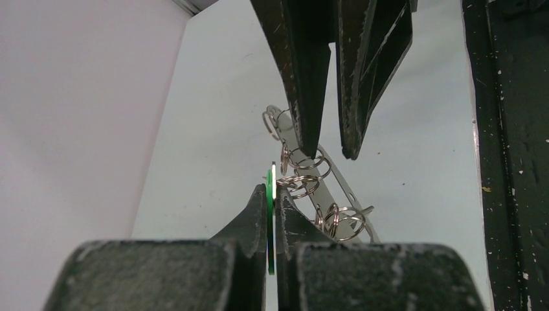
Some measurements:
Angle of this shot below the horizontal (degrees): 48
